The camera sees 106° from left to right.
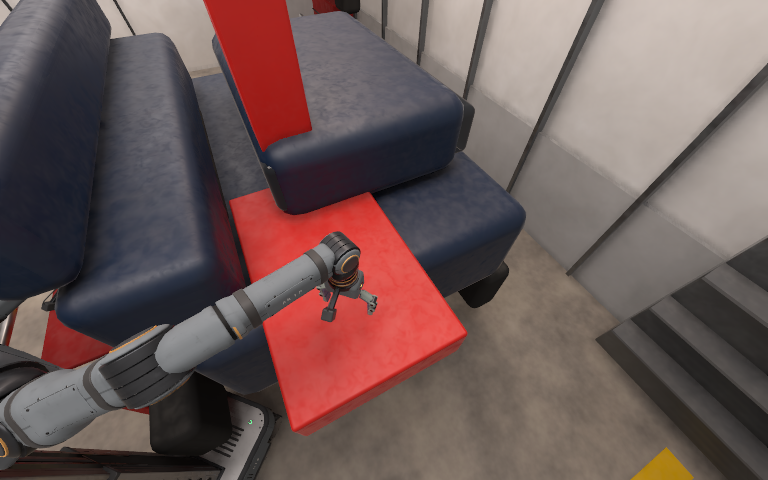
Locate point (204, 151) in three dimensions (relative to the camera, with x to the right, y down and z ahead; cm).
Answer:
(-68.7, -33.9, 112.3)

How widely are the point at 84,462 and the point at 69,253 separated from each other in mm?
678

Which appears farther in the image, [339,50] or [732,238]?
[732,238]

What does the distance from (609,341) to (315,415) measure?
205.7 cm

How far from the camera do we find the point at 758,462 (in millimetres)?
1313

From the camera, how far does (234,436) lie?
1455 mm

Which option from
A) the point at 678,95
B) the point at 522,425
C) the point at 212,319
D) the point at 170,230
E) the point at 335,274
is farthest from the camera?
the point at 522,425

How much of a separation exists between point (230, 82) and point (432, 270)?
1058 millimetres

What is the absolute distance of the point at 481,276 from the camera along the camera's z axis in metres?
1.37

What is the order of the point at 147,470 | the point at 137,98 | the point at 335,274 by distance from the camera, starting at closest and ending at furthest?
1. the point at 335,274
2. the point at 147,470
3. the point at 137,98

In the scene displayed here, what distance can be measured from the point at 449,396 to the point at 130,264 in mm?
1744

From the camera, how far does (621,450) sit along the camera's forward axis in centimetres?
163.4

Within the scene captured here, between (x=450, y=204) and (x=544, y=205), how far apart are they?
1540mm

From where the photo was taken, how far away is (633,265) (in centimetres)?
185.7

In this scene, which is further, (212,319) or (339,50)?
(339,50)

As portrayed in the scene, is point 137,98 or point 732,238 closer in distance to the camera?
point 137,98

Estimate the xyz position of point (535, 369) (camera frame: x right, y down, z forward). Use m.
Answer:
(0.975, 0.834, 1.890)

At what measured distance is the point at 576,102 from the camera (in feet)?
6.02

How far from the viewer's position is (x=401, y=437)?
65.48 inches

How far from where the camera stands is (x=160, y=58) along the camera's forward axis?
130.4cm

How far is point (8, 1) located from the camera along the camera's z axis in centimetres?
325.7

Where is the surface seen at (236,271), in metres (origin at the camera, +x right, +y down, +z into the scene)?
(-0.422, 0.090, 0.839)

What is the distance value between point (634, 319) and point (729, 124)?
3.449 feet
